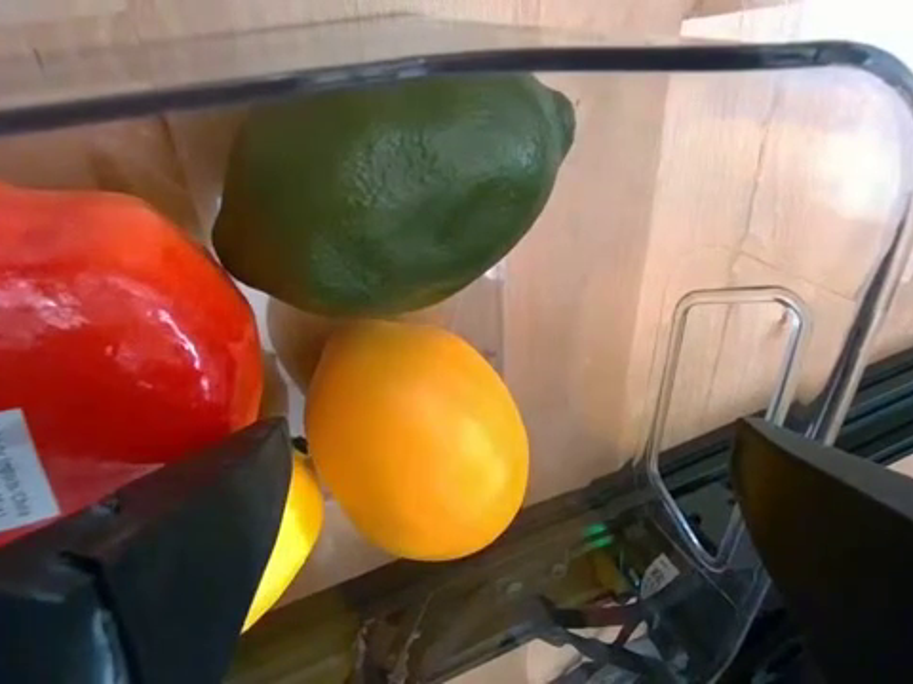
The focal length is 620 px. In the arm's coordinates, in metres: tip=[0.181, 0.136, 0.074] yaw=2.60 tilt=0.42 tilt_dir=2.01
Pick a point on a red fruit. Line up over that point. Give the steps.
Red fruit: at (25, 361)
Going straight down, the gripper lands at: (391, 250)
Error right in the image ≈ -0.072 m
Error up in the image ≈ 0.026 m (as if seen from straight overhead; perspective puts the point's pixel below the landing spot)
Image right, in the arm's axes = (cos(yaw), sin(yaw)) = (cos(2.60), sin(2.60)) = (-0.857, 0.516)
Image up, in the arm's axes = (-sin(yaw), cos(yaw)) = (-0.516, -0.857)
Move = error right × image right + error up × image up = -0.072 × (-0.857, 0.516) + 0.026 × (-0.516, -0.857) = (0.048, -0.059) m
Goal = tip + move = (0.181, 0.136) + (0.048, -0.059) = (0.229, 0.077) m
Length of the move = √(0.048² + (-0.059)²) = 0.076 m
Already lined up (within 0.02 m)? 0.076 ≥ 0.02, so no
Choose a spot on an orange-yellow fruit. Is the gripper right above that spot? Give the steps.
Orange-yellow fruit: at (415, 437)
Going straight down, the gripper lands at: (391, 250)
Error right in the image ≈ -0.010 m (as if seen from straight overhead; perspective puts the point's pixel right of the landing spot)
Error up in the image ≈ -0.027 m
Image right, in the arm's axes = (cos(yaw), sin(yaw)) = (cos(2.60), sin(2.60)) = (-0.857, 0.516)
Image up, in the arm's axes = (-sin(yaw), cos(yaw)) = (-0.516, -0.857)
Move = error right × image right + error up × image up = -0.010 × (-0.857, 0.516) + (-0.027) × (-0.516, -0.857) = (0.023, 0.018) m
Goal = tip + move = (0.181, 0.136) + (0.023, 0.018) = (0.204, 0.154) m
Length of the move = √(0.023² + 0.018²) = 0.029 m
Lined up (within 0.02 m)? 0.029 ≥ 0.02, so no
